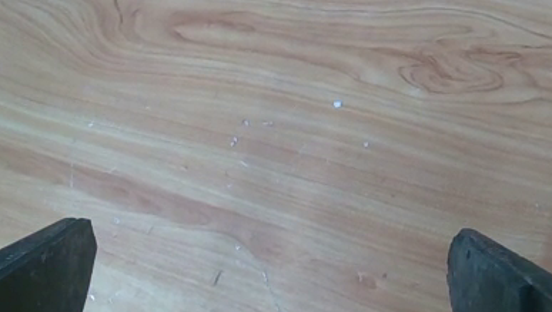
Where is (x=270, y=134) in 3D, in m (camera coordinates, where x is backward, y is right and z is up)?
(-0.299, -0.003, 0.010)

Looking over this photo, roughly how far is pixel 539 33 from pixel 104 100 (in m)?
0.222

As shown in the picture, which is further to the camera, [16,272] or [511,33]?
[511,33]

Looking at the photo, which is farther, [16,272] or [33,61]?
[33,61]

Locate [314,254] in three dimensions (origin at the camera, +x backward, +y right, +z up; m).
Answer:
(-0.279, 0.018, -0.045)

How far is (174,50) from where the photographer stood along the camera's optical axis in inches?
12.90

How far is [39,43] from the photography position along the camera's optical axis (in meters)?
0.360

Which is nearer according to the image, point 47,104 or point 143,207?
point 143,207

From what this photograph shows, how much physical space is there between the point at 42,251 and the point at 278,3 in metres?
0.219

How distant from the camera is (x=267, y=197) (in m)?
0.292

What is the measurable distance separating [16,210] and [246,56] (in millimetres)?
153

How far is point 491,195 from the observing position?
0.849ft

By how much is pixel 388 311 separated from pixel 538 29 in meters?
0.140

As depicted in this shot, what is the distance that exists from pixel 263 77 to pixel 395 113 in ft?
0.228

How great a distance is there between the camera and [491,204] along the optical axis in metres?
0.258

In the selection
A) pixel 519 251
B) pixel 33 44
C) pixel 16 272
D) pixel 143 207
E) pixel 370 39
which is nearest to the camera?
pixel 16 272

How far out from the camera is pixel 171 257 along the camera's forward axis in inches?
11.88

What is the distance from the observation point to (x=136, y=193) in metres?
0.317

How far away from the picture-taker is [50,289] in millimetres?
125

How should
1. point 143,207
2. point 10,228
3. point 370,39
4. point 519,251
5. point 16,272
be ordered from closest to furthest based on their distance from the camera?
1. point 16,272
2. point 519,251
3. point 370,39
4. point 143,207
5. point 10,228

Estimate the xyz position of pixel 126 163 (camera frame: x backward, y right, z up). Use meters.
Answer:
(-0.322, -0.078, -0.004)

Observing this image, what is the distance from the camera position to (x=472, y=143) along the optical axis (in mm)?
266

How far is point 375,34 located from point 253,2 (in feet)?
0.224
